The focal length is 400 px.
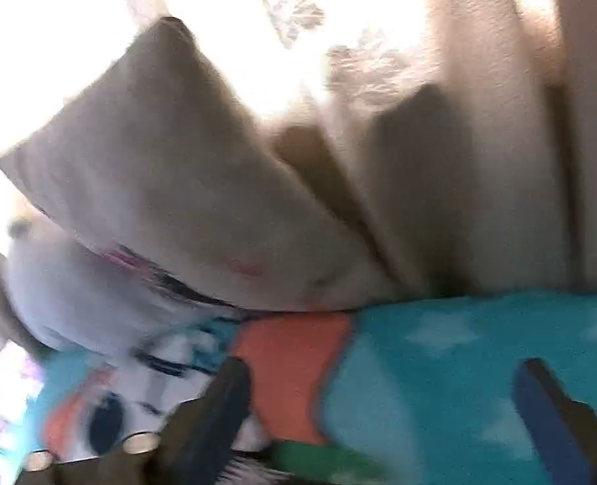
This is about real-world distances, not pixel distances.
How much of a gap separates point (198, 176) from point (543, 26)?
23.9 cm

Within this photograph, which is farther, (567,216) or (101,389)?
(101,389)

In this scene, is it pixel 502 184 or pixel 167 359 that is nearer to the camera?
pixel 502 184

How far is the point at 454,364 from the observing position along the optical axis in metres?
0.28

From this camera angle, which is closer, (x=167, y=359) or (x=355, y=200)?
(x=355, y=200)

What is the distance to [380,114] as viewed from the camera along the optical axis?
10.41 inches

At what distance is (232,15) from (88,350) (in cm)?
50.9

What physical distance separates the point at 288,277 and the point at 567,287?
24.0 centimetres

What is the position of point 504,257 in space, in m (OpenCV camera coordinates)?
(0.166, 0.013, 0.294)

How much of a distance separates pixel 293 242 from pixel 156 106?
14.1cm

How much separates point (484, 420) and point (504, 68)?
0.790 ft

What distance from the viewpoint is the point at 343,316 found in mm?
372

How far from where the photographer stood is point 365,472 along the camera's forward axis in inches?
10.14

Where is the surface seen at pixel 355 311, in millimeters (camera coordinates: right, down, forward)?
(53, 65, 371)

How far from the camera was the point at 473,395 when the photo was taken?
0.26m

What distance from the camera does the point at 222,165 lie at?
247 mm

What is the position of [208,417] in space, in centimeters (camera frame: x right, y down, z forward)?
(-2.3, 4.0, 8.6)

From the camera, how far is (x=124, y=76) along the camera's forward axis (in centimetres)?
21.9

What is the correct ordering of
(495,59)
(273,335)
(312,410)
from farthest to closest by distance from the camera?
(273,335)
(312,410)
(495,59)

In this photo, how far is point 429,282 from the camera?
1.160ft

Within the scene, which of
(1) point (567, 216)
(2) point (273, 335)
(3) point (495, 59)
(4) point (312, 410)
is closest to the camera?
(3) point (495, 59)

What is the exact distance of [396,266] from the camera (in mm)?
351

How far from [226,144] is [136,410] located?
1.158 feet
